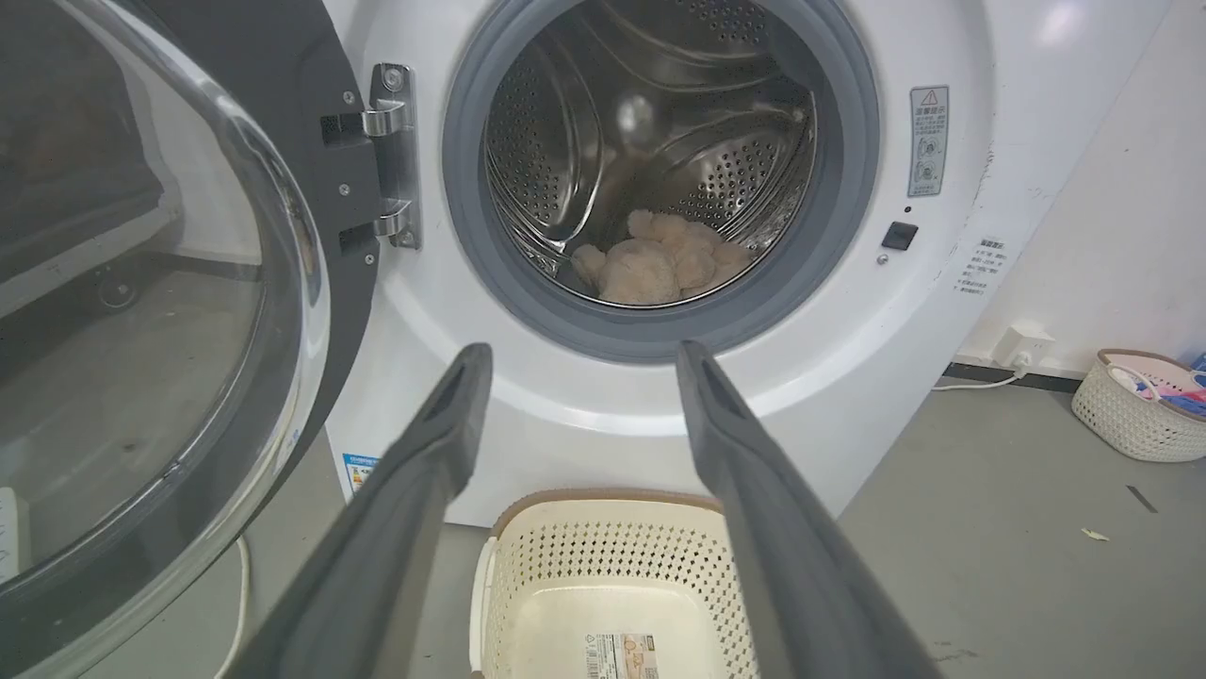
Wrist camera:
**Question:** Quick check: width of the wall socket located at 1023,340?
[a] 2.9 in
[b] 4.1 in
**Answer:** b

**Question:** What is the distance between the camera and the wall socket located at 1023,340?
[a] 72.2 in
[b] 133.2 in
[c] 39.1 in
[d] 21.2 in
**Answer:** c

